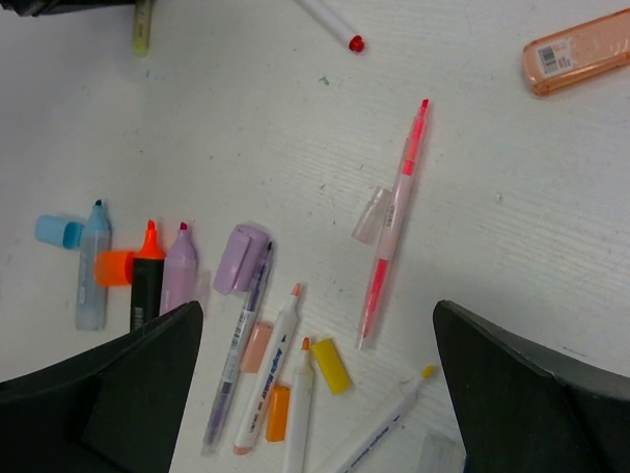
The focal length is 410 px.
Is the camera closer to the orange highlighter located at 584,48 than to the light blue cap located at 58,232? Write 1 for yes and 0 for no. 1
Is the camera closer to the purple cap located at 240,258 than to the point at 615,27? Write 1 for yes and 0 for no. 0
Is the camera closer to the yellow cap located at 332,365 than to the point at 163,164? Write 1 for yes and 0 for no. 1
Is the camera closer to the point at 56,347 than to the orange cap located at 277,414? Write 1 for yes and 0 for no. 0
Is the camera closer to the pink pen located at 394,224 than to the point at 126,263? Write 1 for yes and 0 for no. 1
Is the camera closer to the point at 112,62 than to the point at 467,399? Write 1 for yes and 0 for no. 0
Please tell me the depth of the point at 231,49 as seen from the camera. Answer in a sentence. The point at 231,49 appears at a camera distance of 29.6 centimetres.
